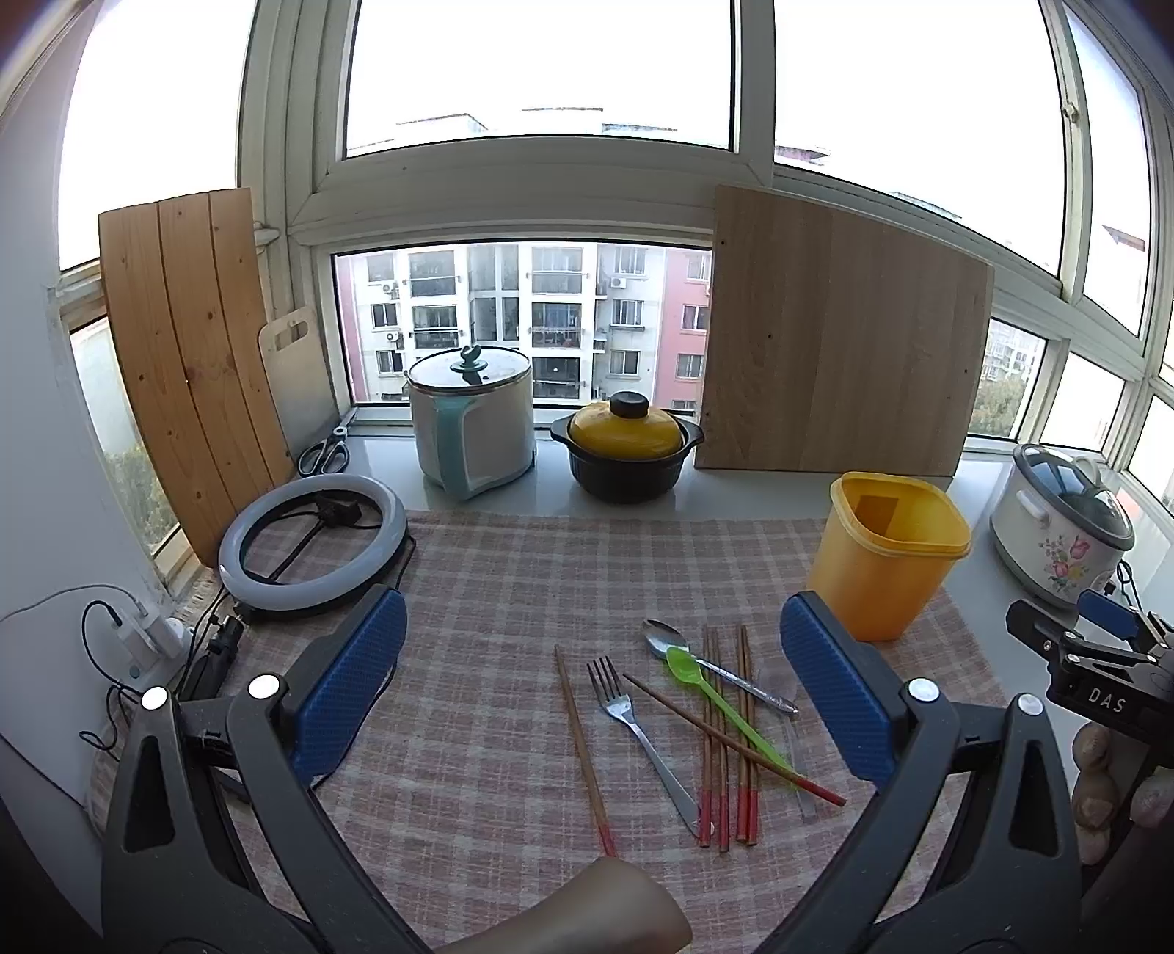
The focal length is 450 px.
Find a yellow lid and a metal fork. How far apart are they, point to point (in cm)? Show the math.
Yellow lid: pixel (621, 428), depth: about 55.3 cm
Metal fork: pixel (613, 700), depth: about 33.9 cm
Gap in the image plane: about 24.0 cm
Depth gap = 55.3 - 33.9 = 21.4 cm
Distance = sqrt(gap in the image plane^2 + depth gap^2) = sqrt(24.0^2 + 21.4^2) = 32.2 cm
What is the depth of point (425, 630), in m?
0.39
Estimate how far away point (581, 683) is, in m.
0.35
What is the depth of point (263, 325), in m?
0.50
